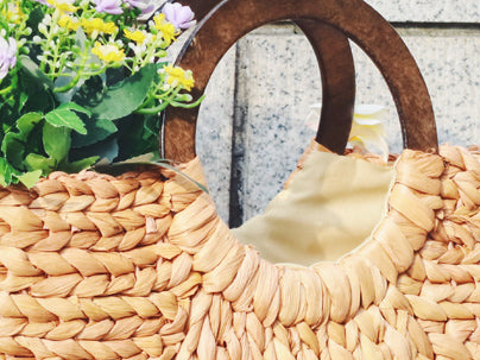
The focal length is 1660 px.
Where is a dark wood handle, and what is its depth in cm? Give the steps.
Position in the image: (319, 21)
Edge pixels: (183, 45), (421, 74)
Size in the image = √((421 - 183)² + (74 - 45)²) = 240 px
True size ≈ 12.2 cm
Distance from the camera = focal length · true size / size in the image = 1660 · 12.2 / 240 = 84.4 cm
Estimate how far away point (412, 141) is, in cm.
86.4
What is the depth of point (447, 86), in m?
1.07
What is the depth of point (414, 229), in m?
0.85
